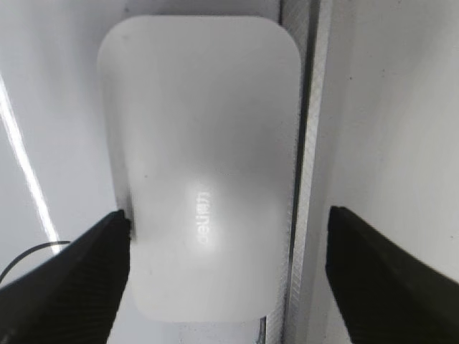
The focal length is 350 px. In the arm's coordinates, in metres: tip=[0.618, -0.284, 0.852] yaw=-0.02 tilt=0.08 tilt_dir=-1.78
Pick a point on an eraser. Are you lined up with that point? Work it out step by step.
Eraser: pixel (204, 173)
Spot straight below the gripper: (227, 215)
Error right in the picture ≈ -0.008 m
Error up in the picture ≈ 0.018 m
Picture right, in the arm's axes = (cos(yaw), sin(yaw)) = (cos(-0.02), sin(-0.02)) = (1.000, -0.020)
Picture up, in the arm's axes = (-sin(yaw), cos(yaw)) = (0.020, 1.000)
Move = error right · picture right + error up · picture up = -0.008 · (1.000, -0.020) + 0.018 · (0.020, 1.000) = (-0.008, 0.018) m
Goal = tip + move = (0.618, -0.284) + (-0.008, 0.018) = (0.610, -0.266) m
Distance to move = √((-0.008)² + 0.018²) = 0.01970 m
Lined up (within 0.02 m)? 0.01970 < 0.02, so yes
